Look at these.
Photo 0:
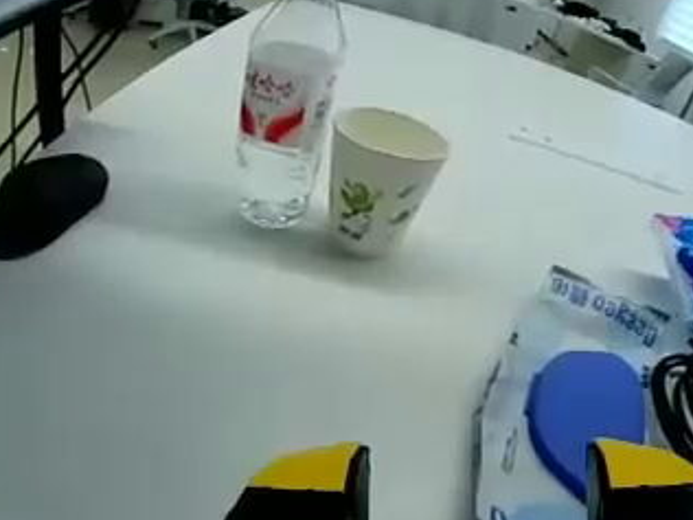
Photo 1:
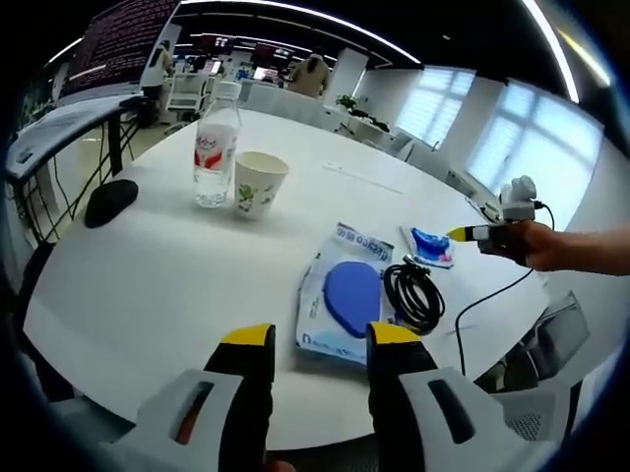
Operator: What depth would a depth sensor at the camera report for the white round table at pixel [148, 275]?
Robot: 156 millimeters.
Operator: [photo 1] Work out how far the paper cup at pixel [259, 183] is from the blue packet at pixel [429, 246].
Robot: 343 millimeters.
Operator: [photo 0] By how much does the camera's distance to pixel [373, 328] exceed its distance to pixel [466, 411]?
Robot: 36 millimeters.
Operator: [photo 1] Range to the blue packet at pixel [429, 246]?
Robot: 386 millimeters.
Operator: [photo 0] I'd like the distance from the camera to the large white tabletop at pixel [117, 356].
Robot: 212 millimeters.
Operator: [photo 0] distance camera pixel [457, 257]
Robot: 322 millimeters.
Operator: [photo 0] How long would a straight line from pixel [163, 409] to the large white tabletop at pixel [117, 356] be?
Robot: 39 millimeters.
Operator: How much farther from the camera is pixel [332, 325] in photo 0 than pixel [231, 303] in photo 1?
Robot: 74 millimeters.
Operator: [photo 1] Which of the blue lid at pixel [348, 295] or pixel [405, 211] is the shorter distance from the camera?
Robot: The blue lid at pixel [348, 295].
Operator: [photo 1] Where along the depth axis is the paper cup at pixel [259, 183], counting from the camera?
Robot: 242 millimeters.
